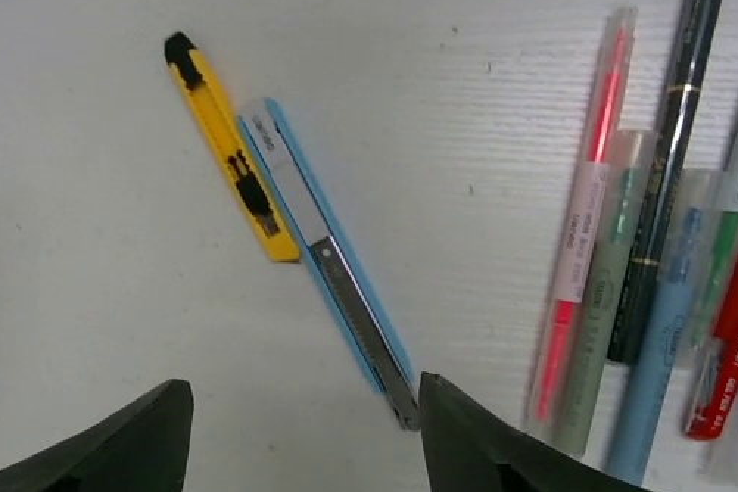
<question>I want a half-size crop that excludes the blue pen at <687, 251>. Which half do I discard, right or left?</question>
<answer>right</answer>
<question>If this photo were mirrored left to right, would the blue pen at <687, 251> end up on the right half?</question>
<answer>no</answer>
